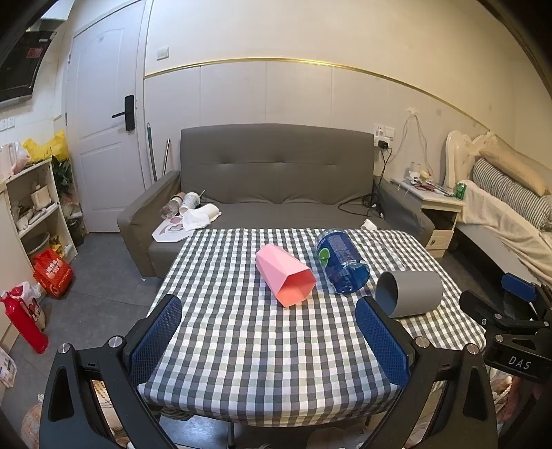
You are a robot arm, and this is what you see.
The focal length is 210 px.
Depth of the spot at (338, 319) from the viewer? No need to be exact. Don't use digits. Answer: Twenty-eight centimetres.
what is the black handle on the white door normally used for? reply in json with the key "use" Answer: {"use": "opening and closing the door"}
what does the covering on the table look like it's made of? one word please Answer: fabric
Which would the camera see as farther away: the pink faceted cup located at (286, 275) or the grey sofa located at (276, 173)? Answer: The grey sofa.
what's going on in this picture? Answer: a robot gripper is facing a table in a living space, with a few items lying on the tabletop and furniture along the wall behind it.
